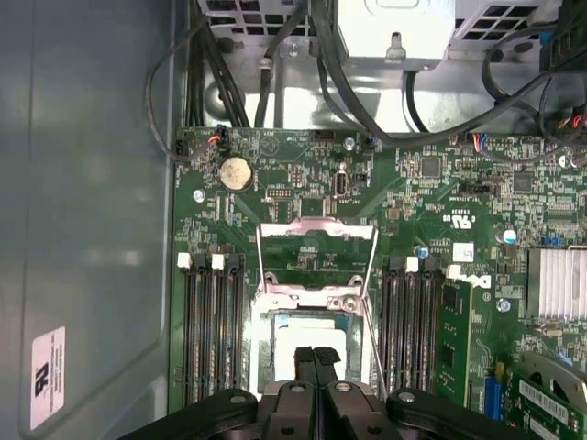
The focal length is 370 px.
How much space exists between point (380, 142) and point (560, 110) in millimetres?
124

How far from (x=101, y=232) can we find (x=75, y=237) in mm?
18

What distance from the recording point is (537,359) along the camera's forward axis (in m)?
0.193

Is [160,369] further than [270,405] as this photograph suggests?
Yes

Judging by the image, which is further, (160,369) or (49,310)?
(160,369)

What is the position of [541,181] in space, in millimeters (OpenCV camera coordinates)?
(158, -27, 228)

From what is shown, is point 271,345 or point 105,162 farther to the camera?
point 271,345

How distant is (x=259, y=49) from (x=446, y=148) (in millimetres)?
141

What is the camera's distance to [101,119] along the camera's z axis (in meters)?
0.152

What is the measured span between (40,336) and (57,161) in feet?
0.197

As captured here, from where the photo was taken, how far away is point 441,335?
218 millimetres

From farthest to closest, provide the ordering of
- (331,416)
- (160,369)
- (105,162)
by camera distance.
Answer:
(160,369), (105,162), (331,416)

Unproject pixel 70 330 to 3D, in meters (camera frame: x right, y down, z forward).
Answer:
(-0.084, 0.040, 0.136)

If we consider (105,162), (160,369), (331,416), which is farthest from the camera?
(160,369)

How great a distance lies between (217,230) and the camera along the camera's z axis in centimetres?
23.3

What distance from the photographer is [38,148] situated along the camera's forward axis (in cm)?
11.6

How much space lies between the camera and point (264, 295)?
0.230 m

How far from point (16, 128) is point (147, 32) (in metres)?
0.111

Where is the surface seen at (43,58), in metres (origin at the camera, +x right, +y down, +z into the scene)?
(-0.080, -0.054, 0.116)

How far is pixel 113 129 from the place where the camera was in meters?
0.162

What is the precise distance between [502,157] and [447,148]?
3.5 cm

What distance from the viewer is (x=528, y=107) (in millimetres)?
220

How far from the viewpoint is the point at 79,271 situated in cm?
14.1
